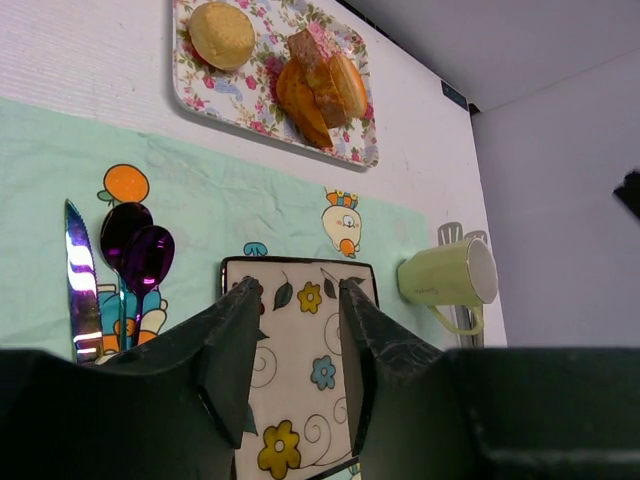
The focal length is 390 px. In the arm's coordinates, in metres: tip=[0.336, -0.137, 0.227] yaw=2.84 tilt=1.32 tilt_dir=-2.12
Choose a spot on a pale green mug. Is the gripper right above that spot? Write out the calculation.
Pale green mug: pixel (454, 274)
Spot straight below the gripper: (113, 332)
Error right in the image ~ 0.341 m
Error up in the image ~ 0.089 m
Image right, in the arm's axes = (cos(yaw), sin(yaw)) = (cos(2.84), sin(2.84)) = (-0.955, 0.297)
Image up, in the arm's axes = (-sin(yaw), cos(yaw)) = (-0.297, -0.955)
Move = error right * image right + error up * image up = 0.341 * (-0.955, 0.297) + 0.089 * (-0.297, -0.955) = (-0.352, 0.016) m
Target = tip + move = (0.336, -0.137) + (-0.352, 0.016) = (-0.016, -0.121) m
Length of the move = sqrt((-0.352)**2 + 0.016**2) = 0.352 m
Lined up (within 0.02 m)? 0.352 >= 0.02, so no
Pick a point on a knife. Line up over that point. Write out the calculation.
Knife: pixel (81, 270)
Spot straight below the gripper: (113, 332)
Error right in the image ~ -0.030 m
Error up in the image ~ 0.042 m
Image right, in the arm's axes = (cos(yaw), sin(yaw)) = (cos(2.84), sin(2.84)) = (-0.955, 0.297)
Image up, in the arm's axes = (-sin(yaw), cos(yaw)) = (-0.297, -0.955)
Move = error right * image right + error up * image up = -0.030 * (-0.955, 0.297) + 0.042 * (-0.297, -0.955) = (0.016, -0.049) m
Target = tip + move = (0.336, -0.137) + (0.016, -0.049) = (0.352, -0.186) m
Length of the move = sqrt(0.016**2 + (-0.049)**2) = 0.052 m
Lined up before moving (within 0.02 m)? 0.052 >= 0.02, so no
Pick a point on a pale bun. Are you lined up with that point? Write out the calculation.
Pale bun: pixel (347, 79)
Spot straight below the gripper: (113, 332)
Error right in the image ~ 0.157 m
Error up in the image ~ 0.267 m
Image right, in the arm's axes = (cos(yaw), sin(yaw)) = (cos(2.84), sin(2.84)) = (-0.955, 0.297)
Image up, in the arm's axes = (-sin(yaw), cos(yaw)) = (-0.297, -0.955)
Move = error right * image right + error up * image up = 0.157 * (-0.955, 0.297) + 0.267 * (-0.297, -0.955) = (-0.229, -0.208) m
Target = tip + move = (0.336, -0.137) + (-0.229, -0.208) = (0.107, -0.345) m
Length of the move = sqrt((-0.229)**2 + (-0.208)**2) = 0.309 m
Lined up (within 0.02 m)? 0.309 >= 0.02, so no
